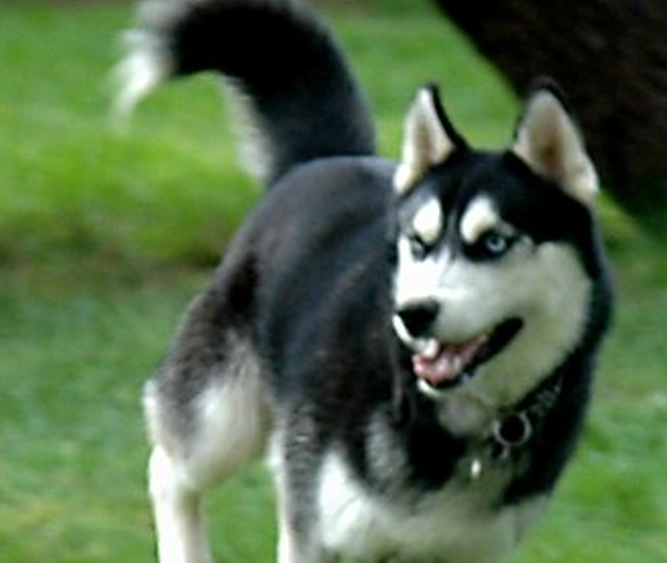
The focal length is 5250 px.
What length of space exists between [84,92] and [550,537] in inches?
661

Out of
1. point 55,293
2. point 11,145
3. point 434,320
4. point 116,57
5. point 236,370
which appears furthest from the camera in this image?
point 116,57

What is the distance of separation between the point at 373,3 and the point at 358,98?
28346 millimetres

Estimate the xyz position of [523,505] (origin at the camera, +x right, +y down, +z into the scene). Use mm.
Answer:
(334, 393, 9205)

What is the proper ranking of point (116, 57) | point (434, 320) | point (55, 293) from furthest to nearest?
point (116, 57)
point (55, 293)
point (434, 320)

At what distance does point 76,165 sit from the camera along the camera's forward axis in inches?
937

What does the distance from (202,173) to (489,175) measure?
14757mm

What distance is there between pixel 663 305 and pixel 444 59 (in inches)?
600

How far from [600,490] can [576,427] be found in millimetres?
4826

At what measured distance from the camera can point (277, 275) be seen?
10345 mm

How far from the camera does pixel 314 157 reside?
11.6 m

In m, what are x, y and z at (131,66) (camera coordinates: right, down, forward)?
(-0.45, -0.48, 11.72)

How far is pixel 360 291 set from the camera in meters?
9.64

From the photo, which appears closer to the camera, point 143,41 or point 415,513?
point 415,513

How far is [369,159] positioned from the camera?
11.0 meters

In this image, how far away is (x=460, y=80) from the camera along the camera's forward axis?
1278 inches

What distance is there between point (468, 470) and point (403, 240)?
410 mm

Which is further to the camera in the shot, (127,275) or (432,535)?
(127,275)

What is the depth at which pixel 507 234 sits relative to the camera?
8.82 metres

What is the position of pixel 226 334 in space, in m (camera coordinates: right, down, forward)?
(-0.22, 0.11, 10.77)

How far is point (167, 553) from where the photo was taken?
10.9 m

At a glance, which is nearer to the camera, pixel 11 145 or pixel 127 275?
pixel 127 275

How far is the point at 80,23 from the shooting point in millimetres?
36097
